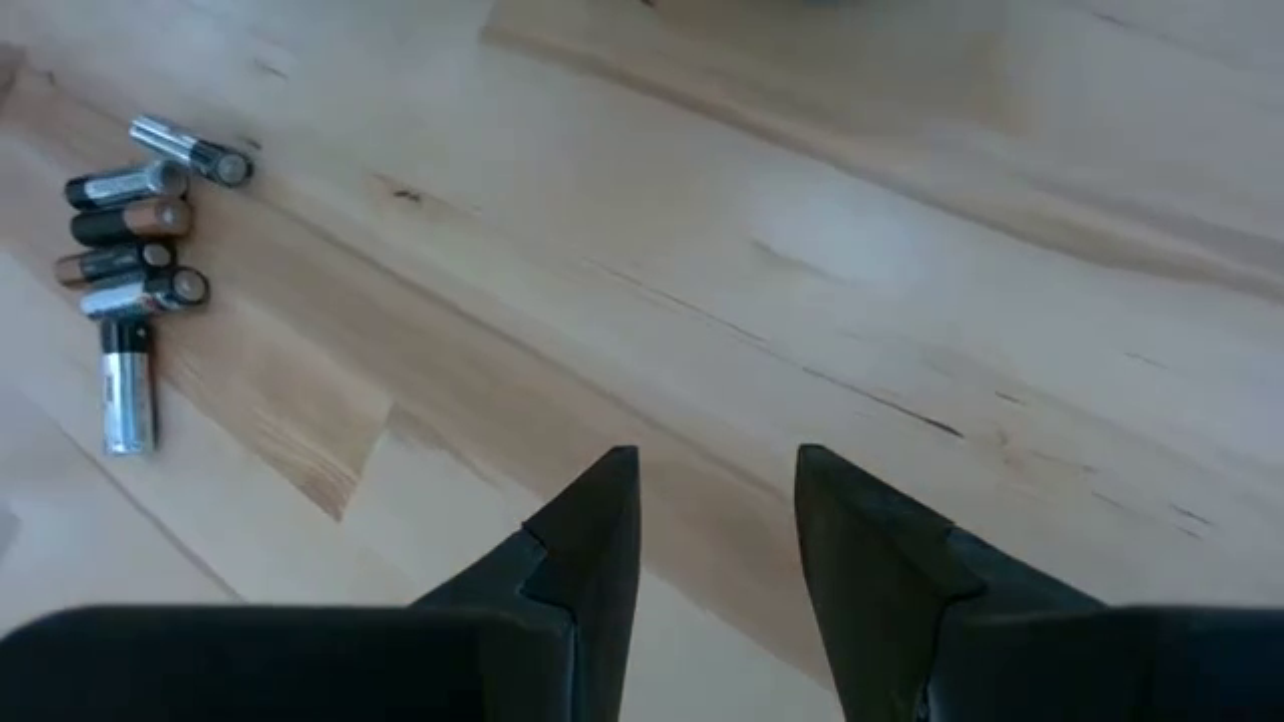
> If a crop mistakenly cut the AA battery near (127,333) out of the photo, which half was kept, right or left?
right
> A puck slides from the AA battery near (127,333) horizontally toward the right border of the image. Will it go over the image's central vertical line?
yes
